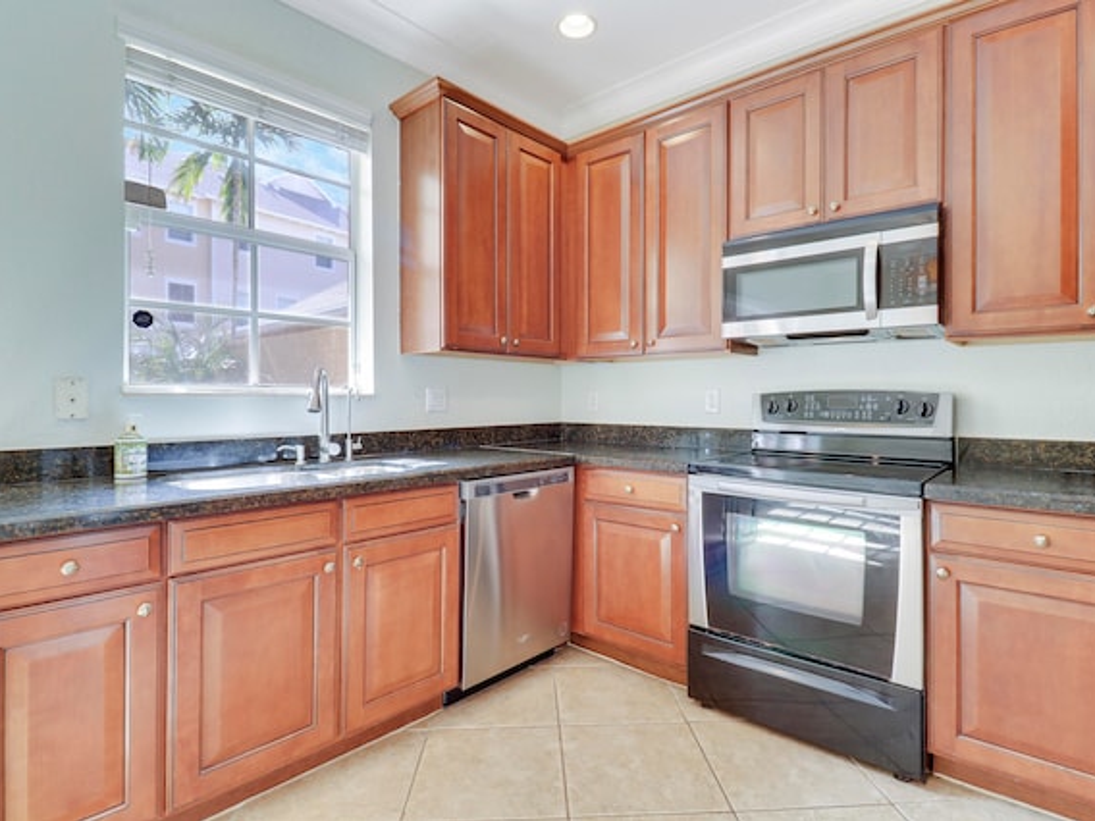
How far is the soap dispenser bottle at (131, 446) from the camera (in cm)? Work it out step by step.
Opposite edges: (129, 419), (129, 480)
Actual span ~ 18.8 cm
Span in pixels = 480 - 419 = 61 px
Focal length ~ 590 px
Depth = focal length * actual span / span in pixels = 590 * 18.8 / 61 = 181.8 cm
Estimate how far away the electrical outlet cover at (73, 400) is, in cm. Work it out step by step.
Opposite edges: (70, 376), (70, 419)
Actual span ~ 13.1 cm
Span in pixels = 419 - 376 = 43 px
Depth = focal length * actual span / span in pixels = 590 * 13.1 / 43 = 179.7 cm
